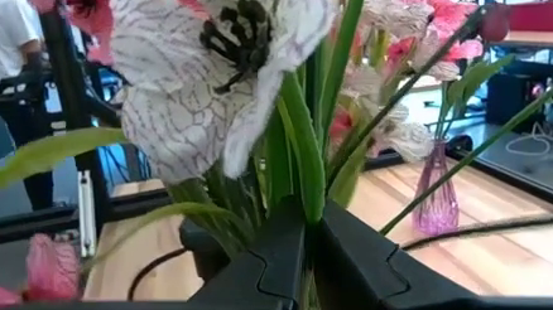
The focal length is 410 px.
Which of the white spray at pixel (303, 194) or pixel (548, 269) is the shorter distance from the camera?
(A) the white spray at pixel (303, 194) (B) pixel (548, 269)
(A) the white spray at pixel (303, 194)
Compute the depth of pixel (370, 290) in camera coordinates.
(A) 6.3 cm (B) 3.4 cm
(A) 6.3 cm
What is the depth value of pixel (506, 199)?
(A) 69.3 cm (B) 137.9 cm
(A) 69.3 cm
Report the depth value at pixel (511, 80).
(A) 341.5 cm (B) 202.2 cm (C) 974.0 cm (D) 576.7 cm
(A) 341.5 cm
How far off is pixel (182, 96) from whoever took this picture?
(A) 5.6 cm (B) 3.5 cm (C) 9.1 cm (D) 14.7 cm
(C) 9.1 cm
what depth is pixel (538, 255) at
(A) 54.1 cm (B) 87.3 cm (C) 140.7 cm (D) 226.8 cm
(A) 54.1 cm
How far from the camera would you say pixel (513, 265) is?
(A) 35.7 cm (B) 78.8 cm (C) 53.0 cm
(C) 53.0 cm
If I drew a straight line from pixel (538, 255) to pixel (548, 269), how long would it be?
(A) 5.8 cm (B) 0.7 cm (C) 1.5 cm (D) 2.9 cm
(D) 2.9 cm
